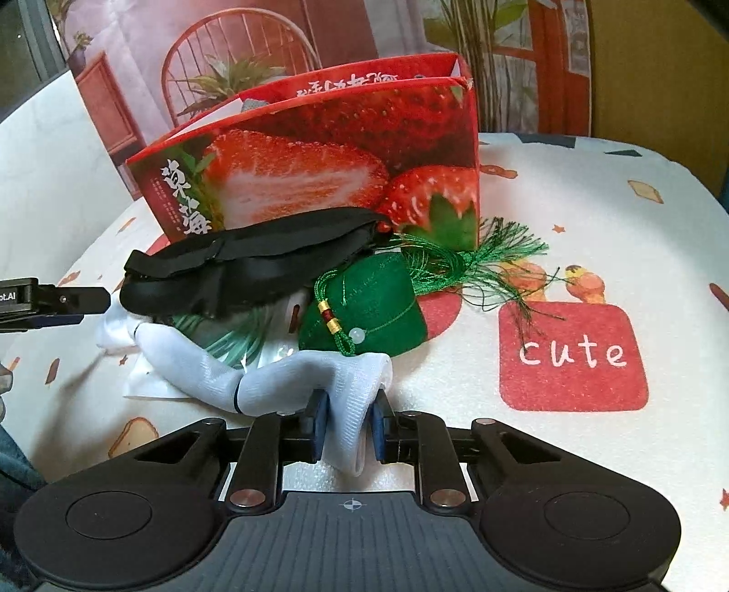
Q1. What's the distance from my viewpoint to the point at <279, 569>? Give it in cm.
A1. 3.9 cm

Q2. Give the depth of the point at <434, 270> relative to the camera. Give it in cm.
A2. 24.6 cm

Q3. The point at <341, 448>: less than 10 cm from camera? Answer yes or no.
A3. no

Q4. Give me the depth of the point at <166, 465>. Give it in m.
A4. 0.062 m

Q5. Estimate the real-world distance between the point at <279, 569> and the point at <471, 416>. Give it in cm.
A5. 15.3 cm

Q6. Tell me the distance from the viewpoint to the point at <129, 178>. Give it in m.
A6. 0.888 m

